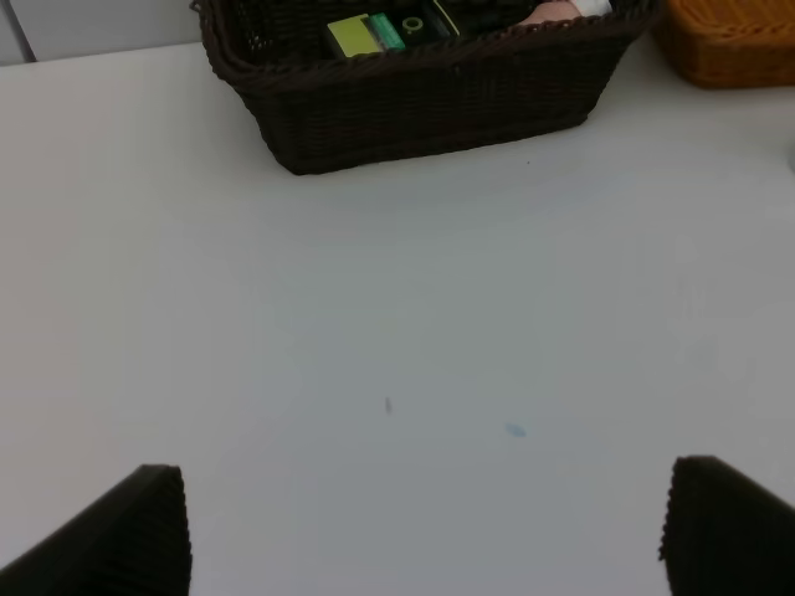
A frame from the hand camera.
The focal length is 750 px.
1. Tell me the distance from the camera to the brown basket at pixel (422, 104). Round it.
approx. 0.49 m
